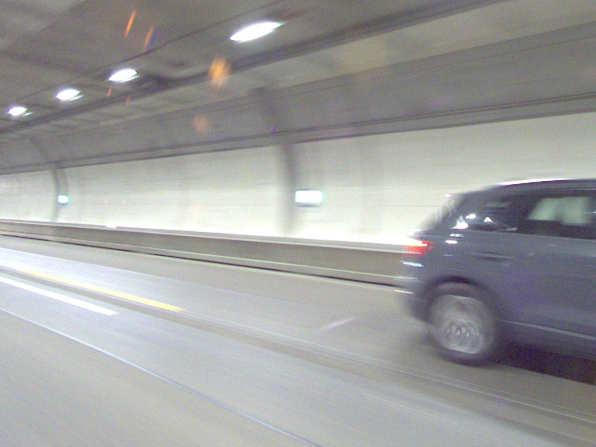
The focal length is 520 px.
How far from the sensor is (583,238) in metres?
4.00

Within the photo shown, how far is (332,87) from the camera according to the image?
14279 millimetres

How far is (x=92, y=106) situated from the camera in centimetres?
2080

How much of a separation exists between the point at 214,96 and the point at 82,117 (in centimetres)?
817

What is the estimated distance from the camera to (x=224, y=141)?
19105 mm

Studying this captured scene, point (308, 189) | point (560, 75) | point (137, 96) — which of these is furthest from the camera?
point (137, 96)

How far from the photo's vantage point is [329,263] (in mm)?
9235

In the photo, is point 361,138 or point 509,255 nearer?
point 509,255

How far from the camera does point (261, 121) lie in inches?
672

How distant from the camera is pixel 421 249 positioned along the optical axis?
15.1 ft

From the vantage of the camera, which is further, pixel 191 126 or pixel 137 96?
pixel 191 126

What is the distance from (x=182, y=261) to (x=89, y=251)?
4208 mm

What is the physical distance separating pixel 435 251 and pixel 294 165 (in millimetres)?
12624

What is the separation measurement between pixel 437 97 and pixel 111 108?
13529 mm

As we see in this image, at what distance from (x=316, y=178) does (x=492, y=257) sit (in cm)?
1227

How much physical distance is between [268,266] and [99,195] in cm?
1984

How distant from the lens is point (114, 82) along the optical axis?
16.8 m

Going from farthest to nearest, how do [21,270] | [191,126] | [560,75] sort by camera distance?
1. [191,126]
2. [21,270]
3. [560,75]

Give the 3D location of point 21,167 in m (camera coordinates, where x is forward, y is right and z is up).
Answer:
(34.68, -17.06, 3.46)

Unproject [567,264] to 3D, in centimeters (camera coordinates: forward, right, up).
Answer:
(369, 200, -30)

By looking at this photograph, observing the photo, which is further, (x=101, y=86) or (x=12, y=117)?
(x=12, y=117)

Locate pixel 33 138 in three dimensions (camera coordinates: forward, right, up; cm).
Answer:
(2977, -1411, 454)

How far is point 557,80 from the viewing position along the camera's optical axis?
33.3 feet
